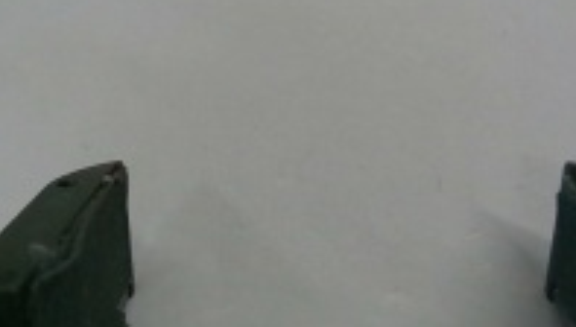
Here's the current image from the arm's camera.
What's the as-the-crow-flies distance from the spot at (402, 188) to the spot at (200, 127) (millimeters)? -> The distance is about 50mm.
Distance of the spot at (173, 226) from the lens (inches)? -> The camera is 5.6in from the spot at (173, 226).
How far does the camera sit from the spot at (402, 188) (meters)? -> 0.148m.
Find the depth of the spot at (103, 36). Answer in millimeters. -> The camera is 157mm from the spot at (103, 36).
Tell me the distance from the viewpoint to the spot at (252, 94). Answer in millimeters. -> About 155mm.
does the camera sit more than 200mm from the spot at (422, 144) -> No
